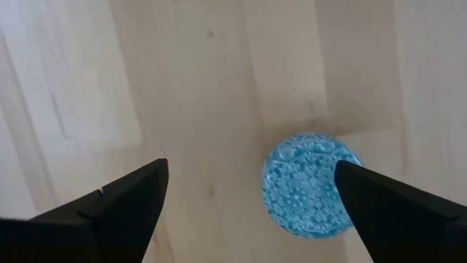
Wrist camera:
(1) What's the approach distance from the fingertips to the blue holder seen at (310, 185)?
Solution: 2.0cm
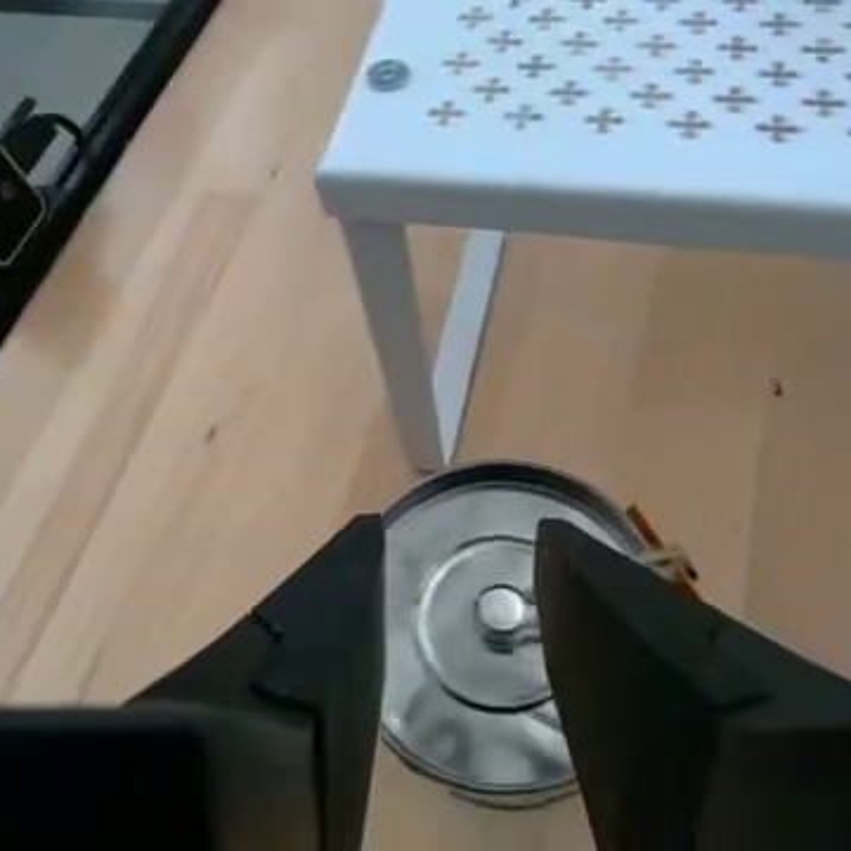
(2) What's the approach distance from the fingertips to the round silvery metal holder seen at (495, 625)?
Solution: 4.8cm
